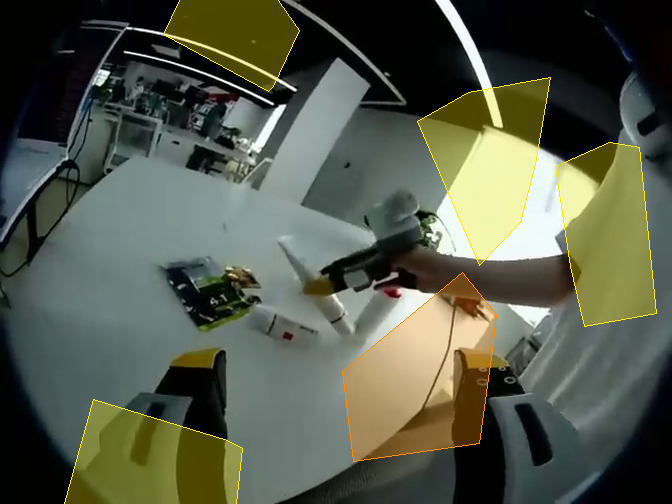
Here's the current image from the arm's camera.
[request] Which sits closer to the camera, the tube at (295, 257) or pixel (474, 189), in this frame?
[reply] The tube at (295, 257).
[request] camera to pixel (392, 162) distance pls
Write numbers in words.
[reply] Three hundred six centimetres.
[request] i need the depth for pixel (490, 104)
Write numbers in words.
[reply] One hundred fifty-one centimetres.
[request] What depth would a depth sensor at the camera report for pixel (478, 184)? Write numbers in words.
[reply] Two hundred twenty-five centimetres.
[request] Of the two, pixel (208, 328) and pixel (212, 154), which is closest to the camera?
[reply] Pixel (208, 328).
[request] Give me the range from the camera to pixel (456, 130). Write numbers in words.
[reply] Two hundred forty-three centimetres.
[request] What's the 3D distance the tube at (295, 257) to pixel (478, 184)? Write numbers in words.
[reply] Two hundred seventy-three centimetres.
